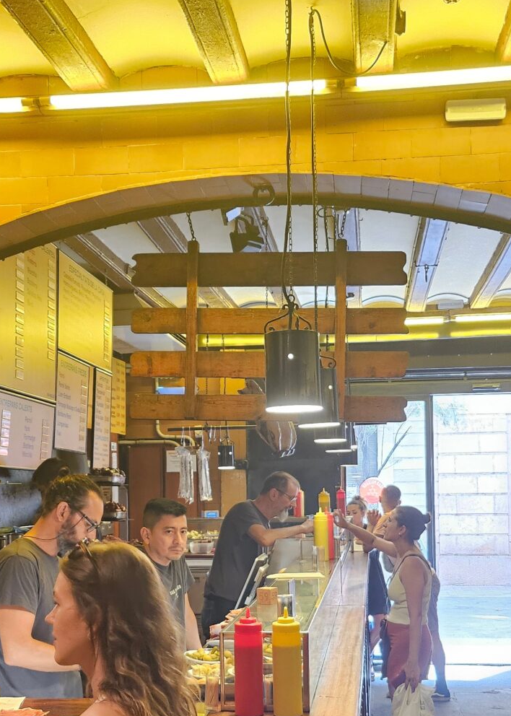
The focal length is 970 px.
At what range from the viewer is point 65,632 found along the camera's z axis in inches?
68.0

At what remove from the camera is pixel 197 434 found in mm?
11111

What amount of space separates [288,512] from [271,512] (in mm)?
3706

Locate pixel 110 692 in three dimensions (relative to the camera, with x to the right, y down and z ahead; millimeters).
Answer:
(-245, 566, 1579)

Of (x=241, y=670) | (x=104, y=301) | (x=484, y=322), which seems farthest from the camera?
(x=484, y=322)

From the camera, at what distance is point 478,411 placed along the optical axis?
1559 centimetres

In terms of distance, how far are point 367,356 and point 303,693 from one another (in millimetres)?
4062

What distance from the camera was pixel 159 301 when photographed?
33.0 feet

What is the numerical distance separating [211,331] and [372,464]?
25.1ft

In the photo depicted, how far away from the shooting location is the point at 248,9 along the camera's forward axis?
4.04 metres

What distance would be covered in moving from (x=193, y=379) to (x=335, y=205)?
4.59 feet

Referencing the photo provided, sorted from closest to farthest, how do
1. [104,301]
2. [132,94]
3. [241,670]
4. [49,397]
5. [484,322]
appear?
[241,670] < [132,94] < [49,397] < [104,301] < [484,322]

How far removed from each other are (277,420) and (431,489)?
5652 mm

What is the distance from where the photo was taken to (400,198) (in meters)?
4.87

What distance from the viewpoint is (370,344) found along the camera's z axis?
38.6 ft

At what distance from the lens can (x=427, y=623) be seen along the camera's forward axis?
543 cm

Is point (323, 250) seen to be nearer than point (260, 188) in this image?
No

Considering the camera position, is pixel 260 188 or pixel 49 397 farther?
pixel 49 397

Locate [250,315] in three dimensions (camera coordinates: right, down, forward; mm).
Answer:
(-33, -266, 6389)

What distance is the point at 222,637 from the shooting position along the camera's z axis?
261 cm

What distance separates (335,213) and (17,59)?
2909 millimetres

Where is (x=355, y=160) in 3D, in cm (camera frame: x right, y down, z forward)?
(46, -91, 466)
